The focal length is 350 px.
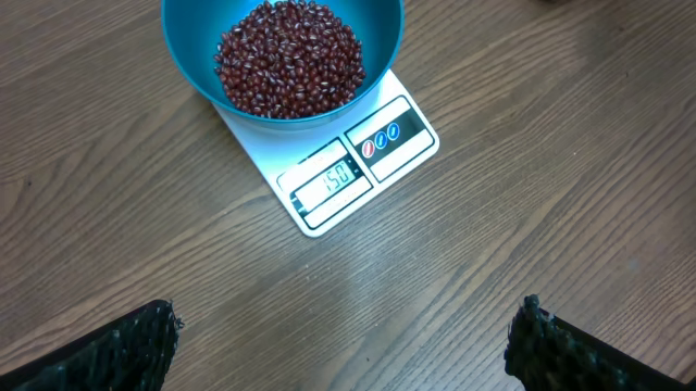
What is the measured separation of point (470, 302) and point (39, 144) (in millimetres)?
416

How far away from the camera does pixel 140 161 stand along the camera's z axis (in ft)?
1.05

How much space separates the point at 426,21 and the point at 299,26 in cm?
14.6

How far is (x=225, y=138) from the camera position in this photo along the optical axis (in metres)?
0.33

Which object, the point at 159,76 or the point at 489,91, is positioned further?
the point at 489,91

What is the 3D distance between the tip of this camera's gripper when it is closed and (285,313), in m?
0.23

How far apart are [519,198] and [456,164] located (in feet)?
0.23

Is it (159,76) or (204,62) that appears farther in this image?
(159,76)

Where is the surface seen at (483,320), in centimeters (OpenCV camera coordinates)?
(12.2, 11.3, 31.9)

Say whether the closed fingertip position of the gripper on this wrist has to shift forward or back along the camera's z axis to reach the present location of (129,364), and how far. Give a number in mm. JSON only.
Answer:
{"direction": "back", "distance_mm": 18}

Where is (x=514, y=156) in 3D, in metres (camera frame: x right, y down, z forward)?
(0.164, -0.039, 0.348)

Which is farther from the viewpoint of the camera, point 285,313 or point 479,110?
point 479,110

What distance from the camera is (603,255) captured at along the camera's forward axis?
1.107ft

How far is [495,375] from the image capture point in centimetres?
31.2

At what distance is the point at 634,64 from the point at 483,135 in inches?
7.62

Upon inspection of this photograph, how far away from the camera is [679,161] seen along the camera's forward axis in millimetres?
360

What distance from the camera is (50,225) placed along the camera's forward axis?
30.5 cm

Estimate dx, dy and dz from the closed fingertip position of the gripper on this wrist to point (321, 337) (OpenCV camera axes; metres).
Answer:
(-0.023, 0.089, 0.212)

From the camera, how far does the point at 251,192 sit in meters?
0.32

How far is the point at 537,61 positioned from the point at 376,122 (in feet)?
0.64

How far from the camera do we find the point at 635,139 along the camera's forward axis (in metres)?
0.36

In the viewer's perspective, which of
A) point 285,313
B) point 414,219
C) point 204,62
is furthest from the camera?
point 414,219

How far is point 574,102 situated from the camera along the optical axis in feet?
1.19

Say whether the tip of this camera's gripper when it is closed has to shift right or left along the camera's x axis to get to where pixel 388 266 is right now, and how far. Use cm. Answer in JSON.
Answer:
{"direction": "right", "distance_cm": 3.7}

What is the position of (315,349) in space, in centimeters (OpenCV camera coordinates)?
(-2.9, 13.2, 30.5)

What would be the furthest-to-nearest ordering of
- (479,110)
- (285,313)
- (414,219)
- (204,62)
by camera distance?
(479,110) → (414,219) → (285,313) → (204,62)

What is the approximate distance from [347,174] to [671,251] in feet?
1.08
